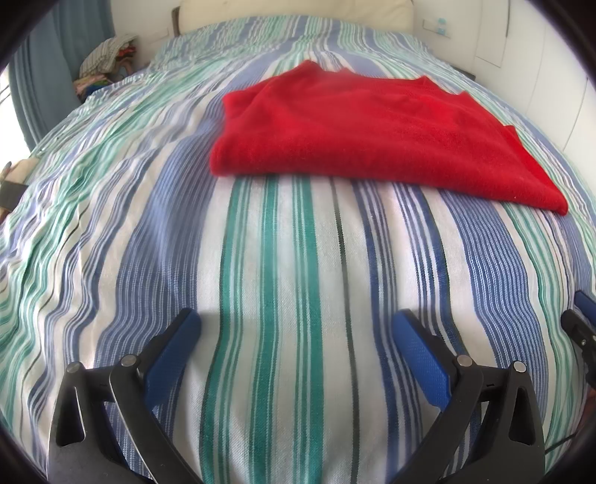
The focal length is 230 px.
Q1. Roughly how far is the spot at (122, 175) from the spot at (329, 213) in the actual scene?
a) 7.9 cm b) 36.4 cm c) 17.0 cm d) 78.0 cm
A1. c)

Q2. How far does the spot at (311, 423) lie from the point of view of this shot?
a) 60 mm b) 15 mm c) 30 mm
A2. a)

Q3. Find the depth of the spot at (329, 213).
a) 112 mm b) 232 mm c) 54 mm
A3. a)

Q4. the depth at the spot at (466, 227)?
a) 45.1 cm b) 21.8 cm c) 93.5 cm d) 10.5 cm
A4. d)

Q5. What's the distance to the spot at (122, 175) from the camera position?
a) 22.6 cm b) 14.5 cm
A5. b)

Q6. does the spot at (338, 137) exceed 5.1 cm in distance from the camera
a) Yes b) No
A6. a)

